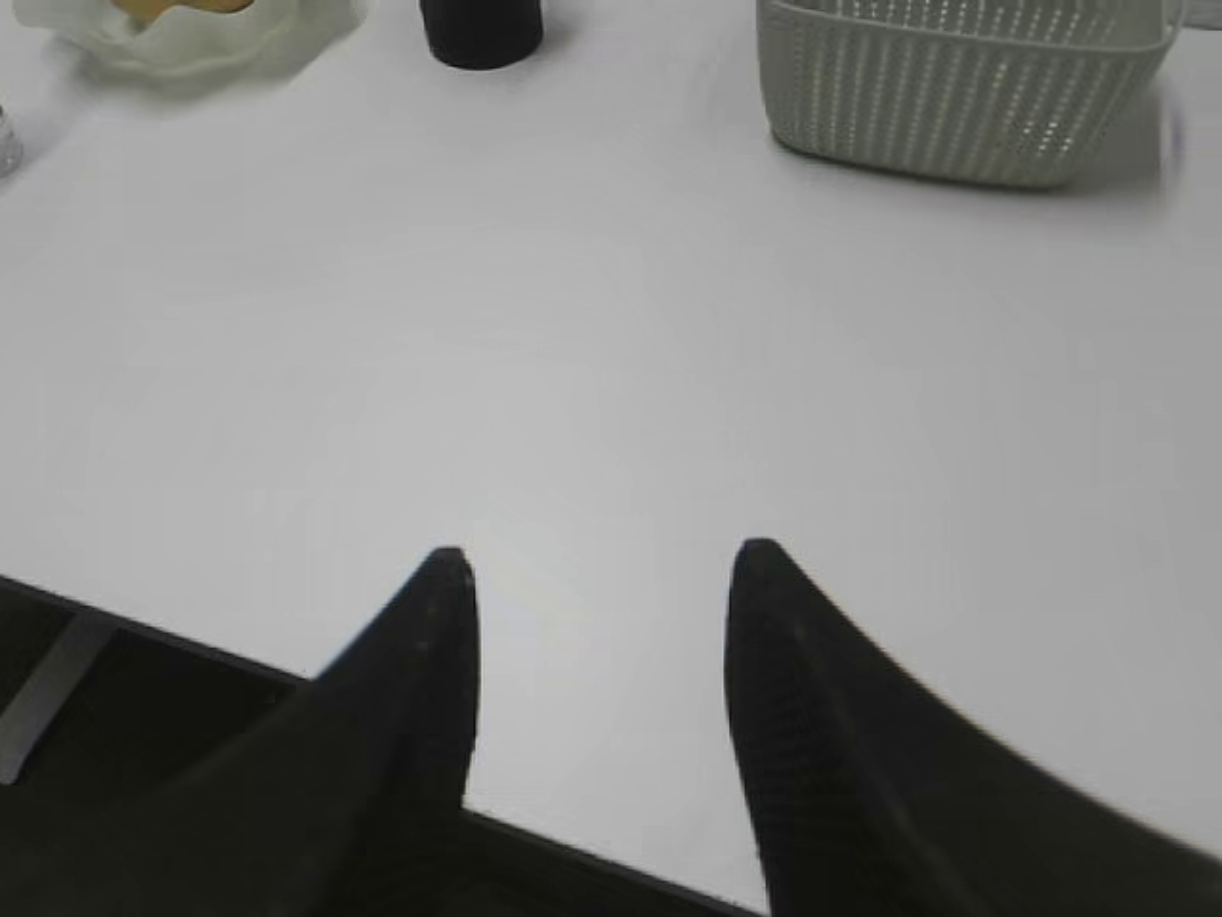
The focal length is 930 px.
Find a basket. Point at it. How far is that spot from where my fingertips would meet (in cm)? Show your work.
Where the fingertips would meet: pixel (606, 620), depth ≈ 12.1 cm
Basket: pixel (953, 88), depth ≈ 45.2 cm
Ahead = object depth - fingertip depth = 45.2 - 12.1 = 33.1 cm
Right of the fingertips ≈ 16.3 cm
Down from the fingertips ≈ -18.6 cm
Straight-line distance = √(ahead² + right² + down²) = √(33.1² + 16.3² + (-18.6)²) = 41.3 cm
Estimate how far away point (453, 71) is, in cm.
59.6
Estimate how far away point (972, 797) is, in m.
0.068
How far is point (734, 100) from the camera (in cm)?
56.1
